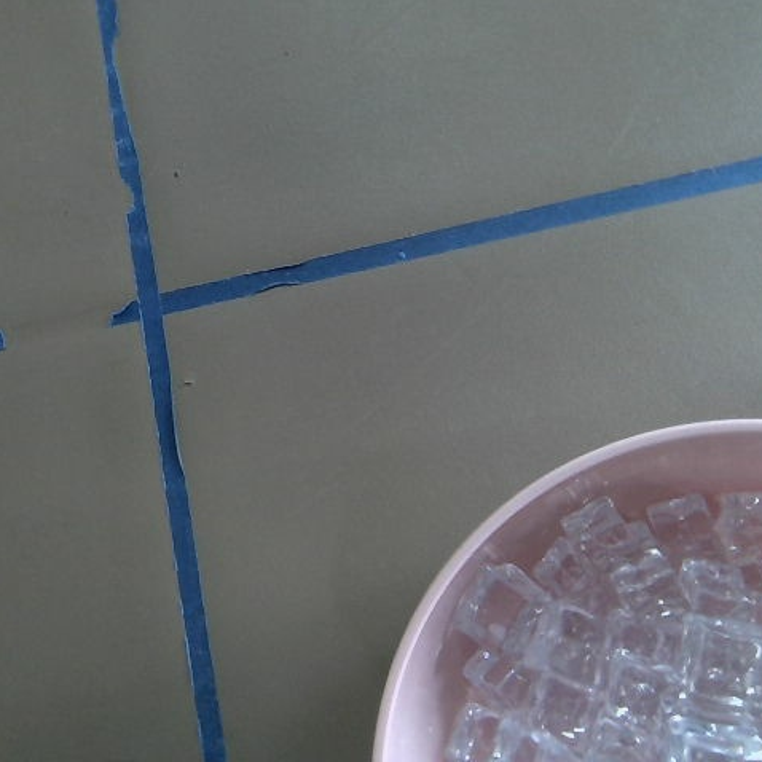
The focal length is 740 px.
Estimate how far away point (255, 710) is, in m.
0.304
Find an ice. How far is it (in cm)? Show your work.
Location: (499, 609)
Opposite edges: (481, 644), (518, 570)
Apparent size = sqrt((518 - 481)^2 + (644 - 570)^2) = 83 px
Actual size: about 2.9 cm
Depth = focal length * actual size / apparent size = 740 * 2.9 / 83 = 25.9 cm
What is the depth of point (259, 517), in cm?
31.3
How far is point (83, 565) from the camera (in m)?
0.323
